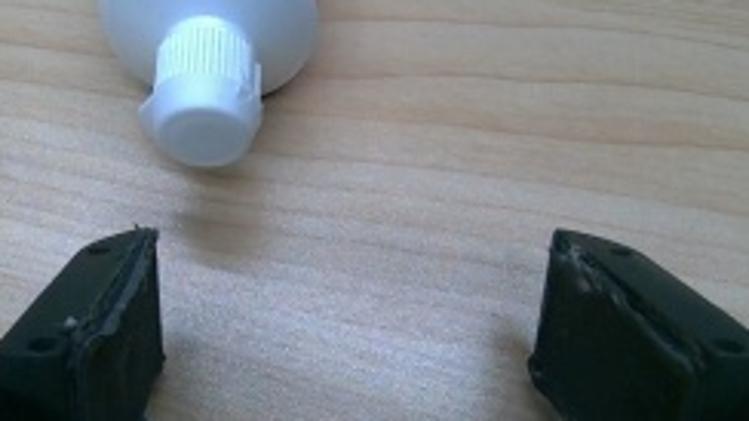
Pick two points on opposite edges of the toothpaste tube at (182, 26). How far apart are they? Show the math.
Real span ≈ 3.7 cm
Opposite edges: (102, 26), (317, 26)
Span in pixels = 317 − 102 = 215 px
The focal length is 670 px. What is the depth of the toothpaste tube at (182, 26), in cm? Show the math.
Depth = focal length × real span / span in pixels = 670 × 3.7 / 215 = 11.5 cm
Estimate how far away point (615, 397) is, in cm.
7.6
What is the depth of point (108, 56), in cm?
14.0
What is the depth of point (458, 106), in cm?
13.4
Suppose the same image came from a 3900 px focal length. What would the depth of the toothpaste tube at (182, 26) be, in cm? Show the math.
Depth = focal length × real span / span in pixels = 3900 × 3.7 / 215 = 67.1 cm
